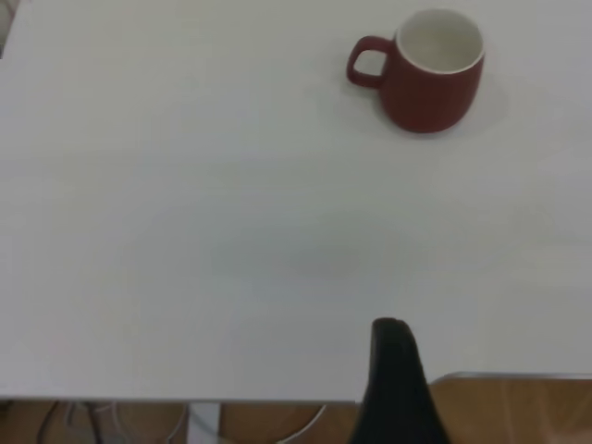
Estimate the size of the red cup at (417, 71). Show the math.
Real size ~ 11.1 cm
Opposite edges: (384, 107), (467, 18)
Apparent size = sqrt((467 - 384)**2 + (107 - 18)**2) = 122 px
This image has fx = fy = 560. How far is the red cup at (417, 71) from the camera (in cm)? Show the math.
Depth = focal length * real size / apparent size = 560 * 11.1 / 122 = 51.0 cm
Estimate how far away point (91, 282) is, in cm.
50.4
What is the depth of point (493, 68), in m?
0.609
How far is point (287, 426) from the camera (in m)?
1.263
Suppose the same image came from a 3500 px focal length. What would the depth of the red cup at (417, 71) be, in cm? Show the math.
Depth = focal length * real size / apparent size = 3500 * 11.1 / 122 = 318.4 cm
